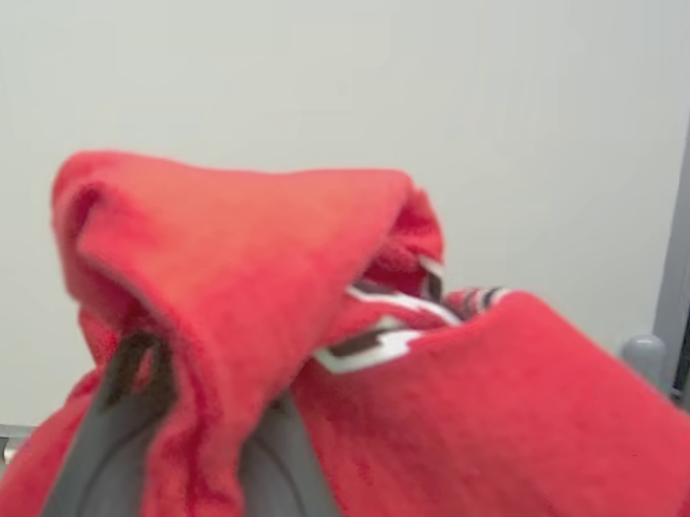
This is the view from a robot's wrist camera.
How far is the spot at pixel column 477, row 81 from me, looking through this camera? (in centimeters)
62.5 cm
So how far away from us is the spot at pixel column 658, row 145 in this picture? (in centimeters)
64.3 cm
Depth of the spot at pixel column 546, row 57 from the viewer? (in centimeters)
61.6 cm
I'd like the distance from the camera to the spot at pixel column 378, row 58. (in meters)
0.619 m
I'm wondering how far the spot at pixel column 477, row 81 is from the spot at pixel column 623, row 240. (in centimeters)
20.5 cm
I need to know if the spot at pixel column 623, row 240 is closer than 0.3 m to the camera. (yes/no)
no
